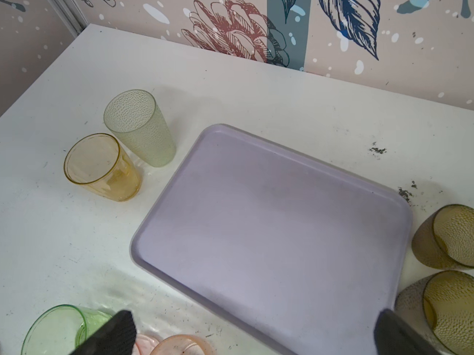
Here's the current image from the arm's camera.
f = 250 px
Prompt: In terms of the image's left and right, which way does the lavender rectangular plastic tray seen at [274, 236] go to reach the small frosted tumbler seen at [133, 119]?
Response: Left.

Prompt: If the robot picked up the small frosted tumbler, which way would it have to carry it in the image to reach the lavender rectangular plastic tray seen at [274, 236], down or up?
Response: Down.

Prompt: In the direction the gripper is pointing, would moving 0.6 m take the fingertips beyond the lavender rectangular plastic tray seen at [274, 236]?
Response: Yes.

